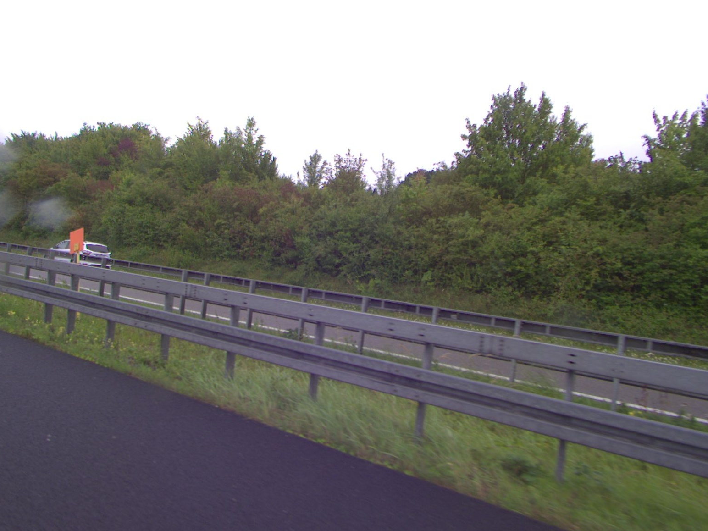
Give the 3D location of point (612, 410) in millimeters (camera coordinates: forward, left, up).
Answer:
(6569, -3616, -1957)

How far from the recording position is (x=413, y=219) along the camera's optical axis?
24.4 m

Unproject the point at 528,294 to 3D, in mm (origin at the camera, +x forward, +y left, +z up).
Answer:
(20851, -7773, -1264)

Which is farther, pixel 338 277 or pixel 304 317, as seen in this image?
pixel 338 277

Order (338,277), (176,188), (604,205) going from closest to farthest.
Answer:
(604,205) → (338,277) → (176,188)

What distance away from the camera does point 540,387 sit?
23.0 ft

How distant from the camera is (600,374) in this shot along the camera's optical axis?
3.91 meters

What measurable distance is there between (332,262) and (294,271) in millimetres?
2409

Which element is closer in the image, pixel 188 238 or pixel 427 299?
pixel 427 299

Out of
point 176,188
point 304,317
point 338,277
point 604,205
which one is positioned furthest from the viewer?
point 176,188

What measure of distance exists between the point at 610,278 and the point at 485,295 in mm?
4870

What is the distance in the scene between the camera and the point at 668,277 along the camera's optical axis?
58.5ft

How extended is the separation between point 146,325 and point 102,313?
105 centimetres

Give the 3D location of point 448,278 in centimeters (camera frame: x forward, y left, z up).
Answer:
(2226, -451, -60)

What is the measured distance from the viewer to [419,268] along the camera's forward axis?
2339 cm

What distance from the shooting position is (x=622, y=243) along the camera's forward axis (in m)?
18.8

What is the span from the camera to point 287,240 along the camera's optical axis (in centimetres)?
2604

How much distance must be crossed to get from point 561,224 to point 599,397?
13840 millimetres

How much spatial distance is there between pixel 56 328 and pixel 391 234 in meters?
17.0

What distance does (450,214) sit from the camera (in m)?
25.3

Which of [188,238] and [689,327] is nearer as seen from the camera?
[689,327]

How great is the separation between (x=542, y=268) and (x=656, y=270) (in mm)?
3987

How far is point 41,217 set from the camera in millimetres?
37765
